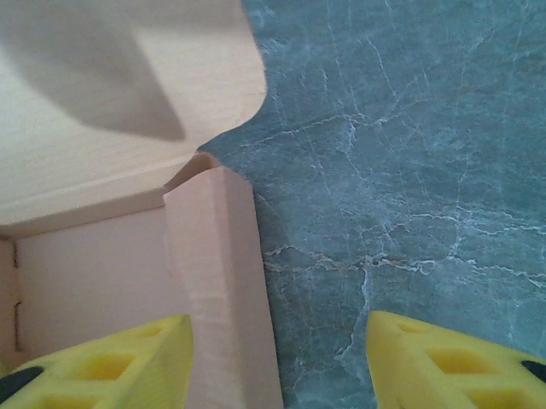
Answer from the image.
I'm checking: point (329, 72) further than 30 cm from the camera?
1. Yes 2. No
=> 2
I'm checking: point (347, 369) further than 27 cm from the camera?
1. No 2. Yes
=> 1
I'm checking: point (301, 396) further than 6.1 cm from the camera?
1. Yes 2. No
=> 1
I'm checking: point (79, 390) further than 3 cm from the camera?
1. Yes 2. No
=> 1
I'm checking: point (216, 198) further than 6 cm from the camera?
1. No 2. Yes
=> 2
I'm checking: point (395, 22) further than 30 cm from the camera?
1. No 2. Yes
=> 1
